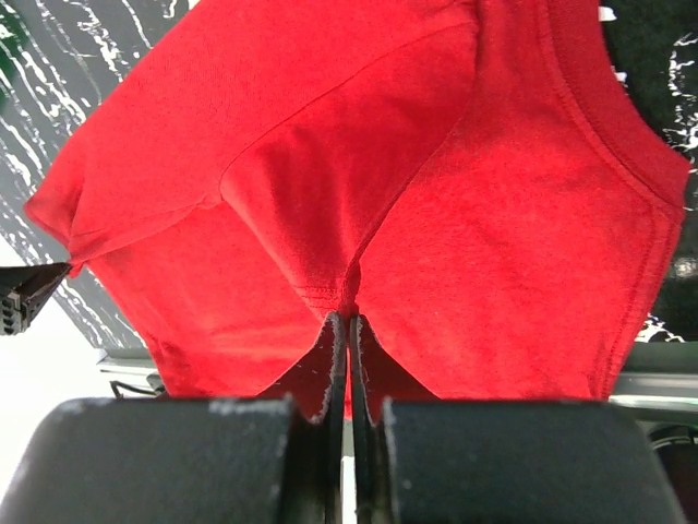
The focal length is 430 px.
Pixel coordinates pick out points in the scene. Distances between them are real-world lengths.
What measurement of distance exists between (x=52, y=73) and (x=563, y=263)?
459 millimetres

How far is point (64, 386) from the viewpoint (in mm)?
792

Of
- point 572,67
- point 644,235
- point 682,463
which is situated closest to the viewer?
point 572,67

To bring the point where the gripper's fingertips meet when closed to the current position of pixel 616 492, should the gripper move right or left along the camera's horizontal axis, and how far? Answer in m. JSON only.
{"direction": "right", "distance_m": 0.020}

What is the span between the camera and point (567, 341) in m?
0.27

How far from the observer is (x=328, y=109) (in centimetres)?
26.0

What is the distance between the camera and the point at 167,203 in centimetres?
39.5

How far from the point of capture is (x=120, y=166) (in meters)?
0.40

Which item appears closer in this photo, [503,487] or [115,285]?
[503,487]

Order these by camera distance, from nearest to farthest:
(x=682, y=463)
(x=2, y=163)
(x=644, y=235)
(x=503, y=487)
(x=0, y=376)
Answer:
1. (x=503, y=487)
2. (x=644, y=235)
3. (x=682, y=463)
4. (x=2, y=163)
5. (x=0, y=376)

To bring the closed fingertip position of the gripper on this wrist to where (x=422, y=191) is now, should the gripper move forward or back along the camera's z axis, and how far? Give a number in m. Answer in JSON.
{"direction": "forward", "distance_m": 0.114}

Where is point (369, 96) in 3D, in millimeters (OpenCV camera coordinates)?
(9, -97, 243)

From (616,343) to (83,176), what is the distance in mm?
495

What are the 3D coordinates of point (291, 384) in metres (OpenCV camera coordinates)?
(-0.012, 0.024, 0.086)

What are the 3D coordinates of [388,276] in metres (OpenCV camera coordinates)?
(0.026, 0.007, 0.314)

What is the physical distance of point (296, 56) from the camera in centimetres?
25.4

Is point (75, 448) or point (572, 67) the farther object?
point (572, 67)

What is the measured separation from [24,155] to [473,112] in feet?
1.77

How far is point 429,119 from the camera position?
0.23 meters

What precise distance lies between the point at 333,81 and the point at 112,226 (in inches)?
12.85

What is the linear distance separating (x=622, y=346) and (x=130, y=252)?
497 millimetres

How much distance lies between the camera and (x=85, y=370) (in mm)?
821

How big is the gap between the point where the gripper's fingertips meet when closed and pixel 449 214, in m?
0.14

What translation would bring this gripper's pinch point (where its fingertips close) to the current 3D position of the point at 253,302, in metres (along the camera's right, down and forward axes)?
(-0.098, 0.017, 0.278)

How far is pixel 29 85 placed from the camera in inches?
16.51

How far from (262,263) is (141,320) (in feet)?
1.00
